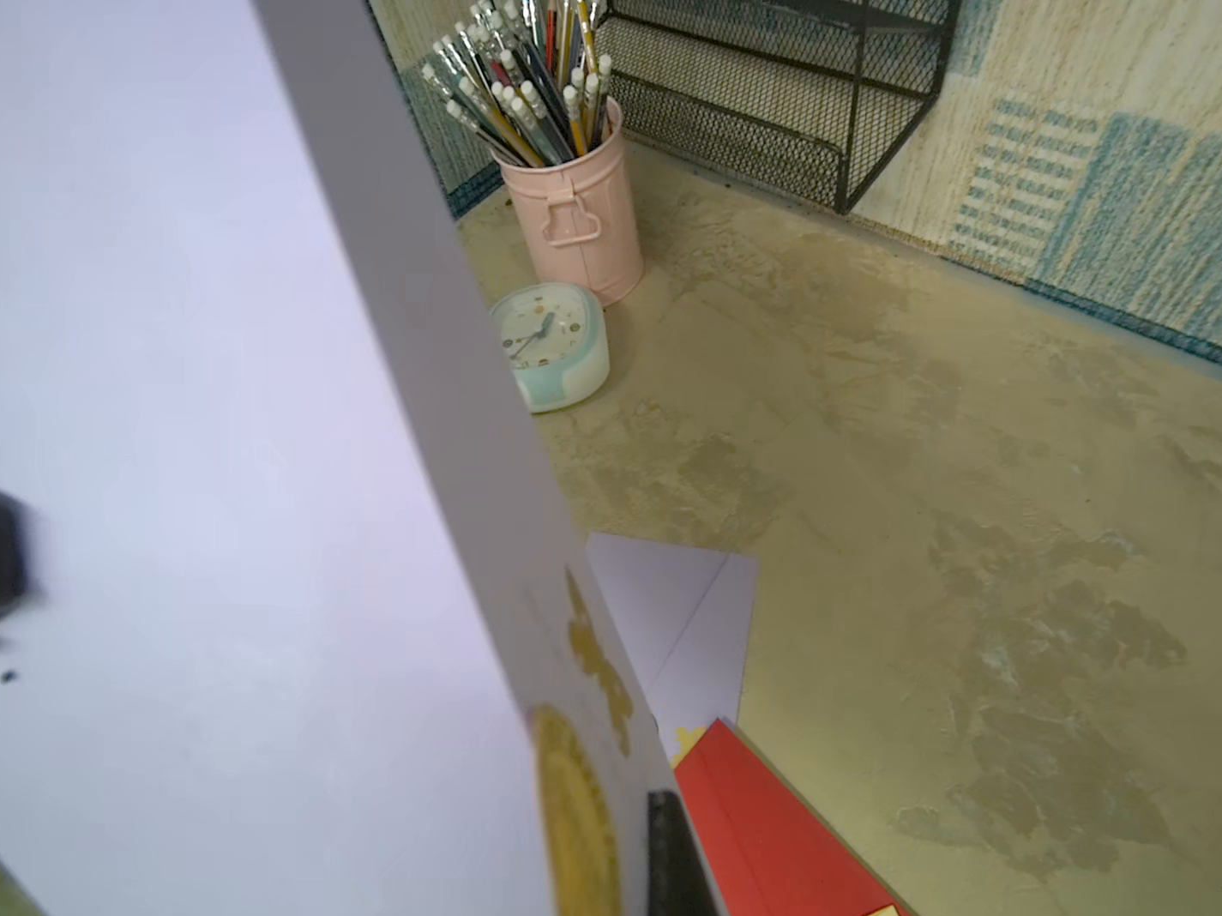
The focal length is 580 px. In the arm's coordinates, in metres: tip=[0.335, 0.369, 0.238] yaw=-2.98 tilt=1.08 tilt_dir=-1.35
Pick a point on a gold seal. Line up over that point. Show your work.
Gold seal: pixel (582, 874)
Going straight down, the gripper lands at: (690, 908)
Gap right in the image ≈ -0.004 m
Gap up in the image ≈ -0.007 m (as if seen from straight overhead; perspective puts the point's pixel above the landing spot)
Image right, in the arm's axes = (cos(yaw), sin(yaw)) = (cos(-2.98), sin(-2.98)) = (-0.987, -0.161)
Image up, in the arm's axes = (-sin(yaw), cos(yaw)) = (0.161, -0.987)
Move = gap right × image right + gap up × image up = -0.004 × (-0.987, -0.161) + (-0.007) × (0.161, -0.987) = (0.003, 0.008) m
New position = tip + move = (0.335, 0.369) + (0.003, 0.008) = (0.338, 0.377) m
Distance to move = √(0.003² + 0.008²) = 0.009 m
Already lined up (within 0.02 m)? 0.009 < 0.02, so yes
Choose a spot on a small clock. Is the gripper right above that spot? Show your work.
Small clock: pixel (550, 348)
Going straight down, the gripper lands at: (690, 908)
Gap right in the image ≈ -0.086 m
Gap up in the image ≈ 0.317 m
Image right, in the arm's axes = (cos(yaw), sin(yaw)) = (cos(-2.98), sin(-2.98)) = (-0.987, -0.161)
Image up, in the arm's axes = (-sin(yaw), cos(yaw)) = (0.161, -0.987)
Move = gap right × image right + gap up × image up = -0.086 × (-0.987, -0.161) + 0.317 × (0.161, -0.987) = (0.136, -0.299) m
New position = tip + move = (0.335, 0.369) + (0.136, -0.299) = (0.471, 0.070) m
Distance to move = √(0.136² + (-0.299)²) = 0.328 m
Lined up (within 0.02 m)? 0.328 ≥ 0.02, so no
